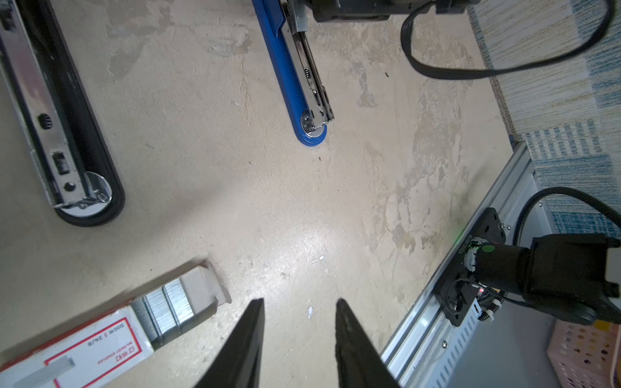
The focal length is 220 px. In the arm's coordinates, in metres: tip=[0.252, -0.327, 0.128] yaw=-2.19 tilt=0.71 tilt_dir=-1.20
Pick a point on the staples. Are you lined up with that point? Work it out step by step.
Staples: at (164, 312)
Spot straight below the gripper: (242, 261)
Gap right in the image ≈ -0.058 m
Gap up in the image ≈ -0.030 m
Image right, in the arm's axes = (cos(yaw), sin(yaw)) = (cos(-2.19), sin(-2.19)) = (-0.580, -0.814)
Image up, in the arm's axes = (-sin(yaw), cos(yaw)) = (0.814, -0.580)
Move = gap right × image right + gap up × image up = -0.058 × (-0.580, -0.814) + (-0.030) × (0.814, -0.580) = (0.009, 0.065) m
Target = tip + move = (0.252, -0.327) + (0.009, 0.065) = (0.261, -0.262) m
Distance to move = √(0.009² + 0.065²) = 0.066 m
Lined up (within 0.02 m)? 0.066 ≥ 0.02, so no
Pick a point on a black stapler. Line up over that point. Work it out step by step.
Black stapler: at (50, 117)
Spot straight below the gripper: (242, 261)
Gap right in the image ≈ -0.119 m
Gap up in the image ≈ 0.093 m
Image right, in the arm's axes = (cos(yaw), sin(yaw)) = (cos(-2.19), sin(-2.19)) = (-0.580, -0.814)
Image up, in the arm's axes = (-sin(yaw), cos(yaw)) = (0.814, -0.580)
Move = gap right × image right + gap up × image up = -0.119 × (-0.580, -0.814) + 0.093 × (0.814, -0.580) = (0.145, 0.043) m
Target = tip + move = (0.252, -0.327) + (0.145, 0.043) = (0.397, -0.284) m
Distance to move = √(0.145² + 0.043²) = 0.151 m
Lined up before the move (within 0.02 m)? 0.151 ≥ 0.02, so no
